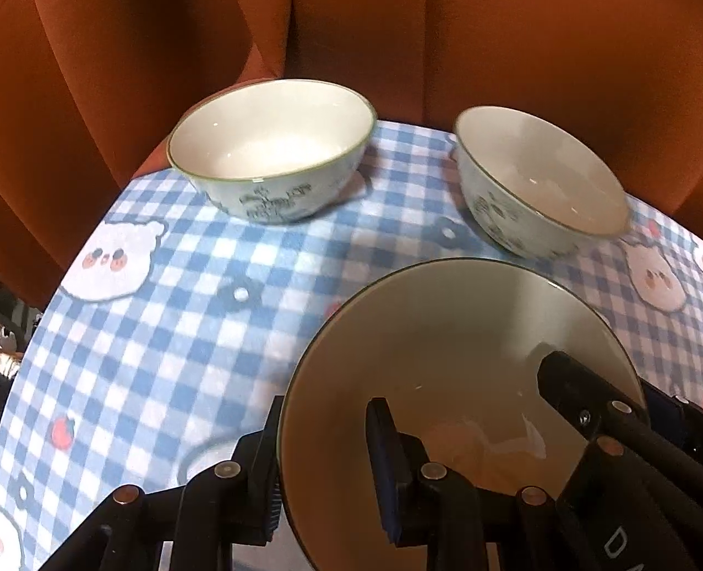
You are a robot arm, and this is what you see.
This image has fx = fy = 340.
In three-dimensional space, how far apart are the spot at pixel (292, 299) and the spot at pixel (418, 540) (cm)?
About 15.3 centimetres.
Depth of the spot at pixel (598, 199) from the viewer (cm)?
About 18.5 centimetres.
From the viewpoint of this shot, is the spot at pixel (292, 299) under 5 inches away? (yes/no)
No.
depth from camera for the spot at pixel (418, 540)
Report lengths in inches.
About 2.4 inches.
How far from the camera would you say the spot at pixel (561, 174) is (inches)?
About 8.2 inches.
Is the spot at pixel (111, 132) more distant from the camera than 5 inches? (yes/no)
Yes.
